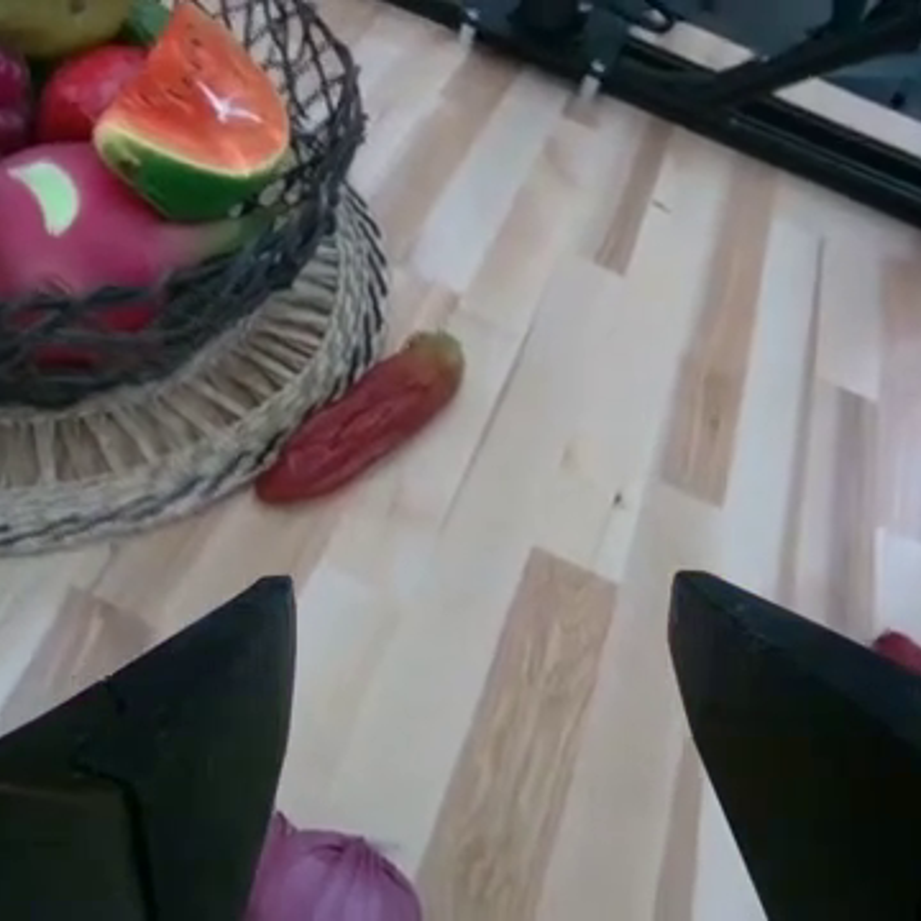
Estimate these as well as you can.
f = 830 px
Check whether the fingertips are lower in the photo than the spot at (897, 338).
yes
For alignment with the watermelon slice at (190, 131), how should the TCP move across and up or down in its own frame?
98 millimetres left; 70 millimetres up
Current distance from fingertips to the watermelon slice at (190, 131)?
289 millimetres
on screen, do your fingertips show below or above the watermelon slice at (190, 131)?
below
